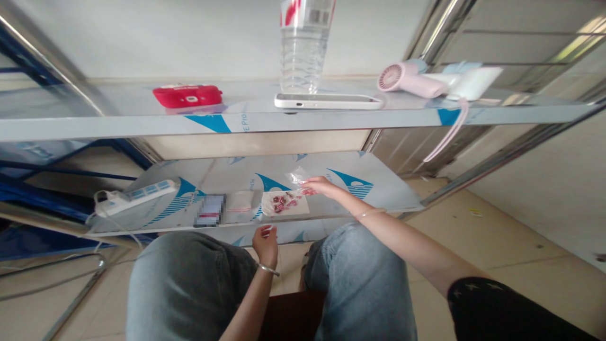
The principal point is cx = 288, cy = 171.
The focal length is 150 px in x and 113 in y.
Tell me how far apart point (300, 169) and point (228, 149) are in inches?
20.37

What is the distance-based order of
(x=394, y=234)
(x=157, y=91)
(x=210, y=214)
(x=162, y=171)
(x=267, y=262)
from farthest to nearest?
(x=162, y=171) → (x=210, y=214) → (x=267, y=262) → (x=394, y=234) → (x=157, y=91)

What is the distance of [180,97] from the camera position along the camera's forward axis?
210mm

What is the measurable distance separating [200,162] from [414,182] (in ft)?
5.836

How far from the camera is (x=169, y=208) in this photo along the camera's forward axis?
1.820 ft

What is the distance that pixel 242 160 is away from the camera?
32.17 inches

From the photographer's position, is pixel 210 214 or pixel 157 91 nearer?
pixel 157 91

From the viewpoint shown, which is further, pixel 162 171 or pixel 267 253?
pixel 162 171

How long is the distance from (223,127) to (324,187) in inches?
11.04

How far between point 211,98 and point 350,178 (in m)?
0.625

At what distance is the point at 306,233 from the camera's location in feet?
2.864

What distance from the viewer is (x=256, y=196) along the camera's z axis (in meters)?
0.599

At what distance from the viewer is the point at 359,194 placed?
597 millimetres

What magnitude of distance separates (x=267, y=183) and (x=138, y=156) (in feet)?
2.200

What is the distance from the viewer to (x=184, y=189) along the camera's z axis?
0.639 meters

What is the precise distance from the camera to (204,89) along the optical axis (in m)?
0.221

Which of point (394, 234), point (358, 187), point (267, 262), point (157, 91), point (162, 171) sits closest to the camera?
point (157, 91)

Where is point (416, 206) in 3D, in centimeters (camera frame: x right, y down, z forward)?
(45.8, 16.6, 54.3)

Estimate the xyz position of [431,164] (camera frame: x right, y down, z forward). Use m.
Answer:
(1.230, -0.076, 1.306)

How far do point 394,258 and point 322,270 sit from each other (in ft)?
0.625

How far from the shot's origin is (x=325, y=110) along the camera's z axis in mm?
205

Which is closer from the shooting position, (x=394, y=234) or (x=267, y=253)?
(x=394, y=234)

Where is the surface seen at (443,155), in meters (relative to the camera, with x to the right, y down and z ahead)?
(1.210, -0.170, 1.188)
